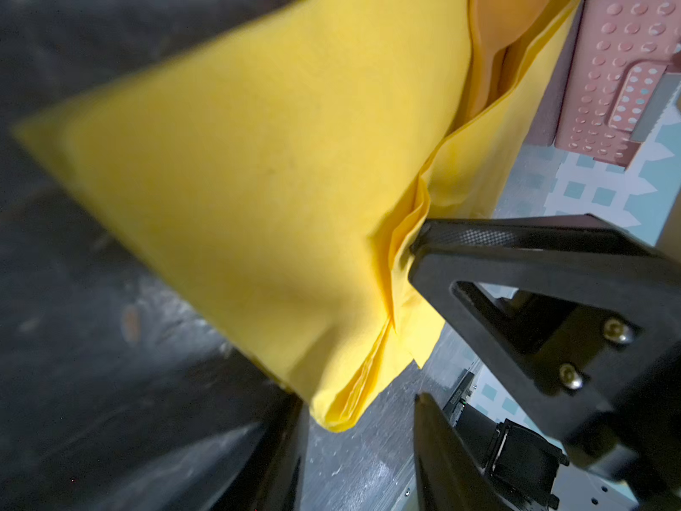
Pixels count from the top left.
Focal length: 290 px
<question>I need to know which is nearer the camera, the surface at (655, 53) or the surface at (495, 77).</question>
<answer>the surface at (495, 77)</answer>
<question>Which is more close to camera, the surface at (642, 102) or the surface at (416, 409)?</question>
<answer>the surface at (416, 409)</answer>
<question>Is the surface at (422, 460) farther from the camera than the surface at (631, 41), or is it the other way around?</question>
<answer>the surface at (631, 41)</answer>
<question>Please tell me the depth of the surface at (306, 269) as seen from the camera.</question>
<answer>76mm</answer>
